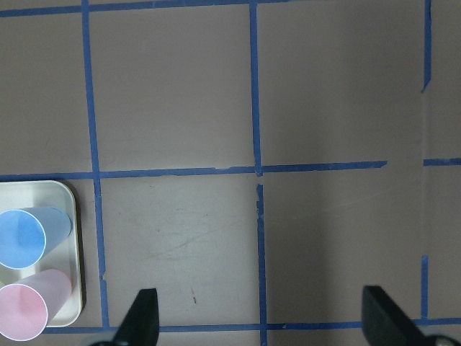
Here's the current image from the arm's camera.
how far in front of the tool tip is the cup seen at x=31, y=300, along the approach
(Unit: cm) Just the number. 28.3
State the lateral offset of the cup seen at x=31, y=300 with respect to the gripper tips. (Unit: cm) 29.3 to the left
